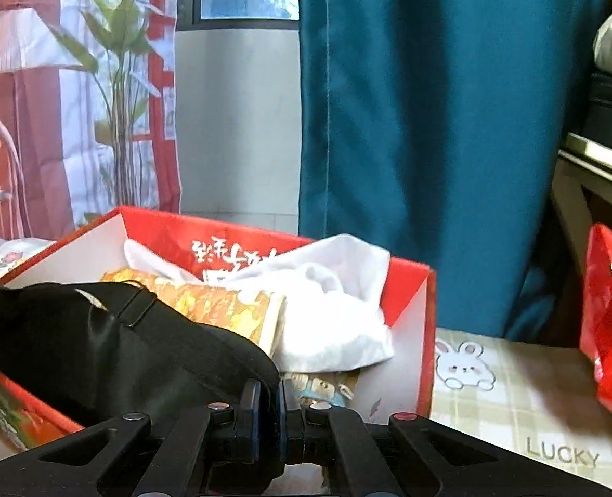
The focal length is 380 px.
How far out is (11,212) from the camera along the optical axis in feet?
1.846

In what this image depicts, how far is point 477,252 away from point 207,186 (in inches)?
72.09

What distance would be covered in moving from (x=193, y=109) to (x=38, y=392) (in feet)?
6.420

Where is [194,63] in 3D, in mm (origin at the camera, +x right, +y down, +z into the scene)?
(-541, -970, 1782)

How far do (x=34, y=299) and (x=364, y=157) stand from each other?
351mm

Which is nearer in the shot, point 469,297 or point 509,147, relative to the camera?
point 509,147

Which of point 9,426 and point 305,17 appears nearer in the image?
point 9,426

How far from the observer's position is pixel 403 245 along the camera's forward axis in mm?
452

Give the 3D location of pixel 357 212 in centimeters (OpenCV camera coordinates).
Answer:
(6.0, -4.2, 45.3)

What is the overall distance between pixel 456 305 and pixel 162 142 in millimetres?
839

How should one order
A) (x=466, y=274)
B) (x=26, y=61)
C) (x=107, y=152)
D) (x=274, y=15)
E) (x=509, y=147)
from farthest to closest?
(x=274, y=15) → (x=107, y=152) → (x=26, y=61) → (x=466, y=274) → (x=509, y=147)

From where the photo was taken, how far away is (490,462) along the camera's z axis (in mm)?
60

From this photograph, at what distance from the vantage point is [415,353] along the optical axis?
8.89 inches

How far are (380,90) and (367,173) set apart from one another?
0.096 m

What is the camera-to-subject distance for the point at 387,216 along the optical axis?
1.455 feet

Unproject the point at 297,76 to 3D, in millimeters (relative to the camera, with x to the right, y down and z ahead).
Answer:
(-28, -863, 1808)

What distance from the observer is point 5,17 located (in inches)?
16.66

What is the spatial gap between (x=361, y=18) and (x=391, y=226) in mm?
238

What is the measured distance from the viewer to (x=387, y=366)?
26.5cm

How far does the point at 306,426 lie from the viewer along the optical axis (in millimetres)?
92

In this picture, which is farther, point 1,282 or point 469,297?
point 469,297

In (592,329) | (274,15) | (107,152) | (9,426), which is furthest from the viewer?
(274,15)

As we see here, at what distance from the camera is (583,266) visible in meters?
0.514
